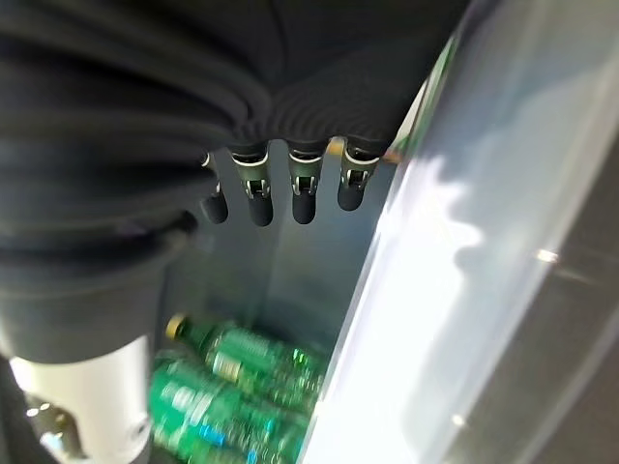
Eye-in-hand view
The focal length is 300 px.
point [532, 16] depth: 8.9cm
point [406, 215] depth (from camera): 11.8cm
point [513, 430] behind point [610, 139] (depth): 4.5cm
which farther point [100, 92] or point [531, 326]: point [531, 326]
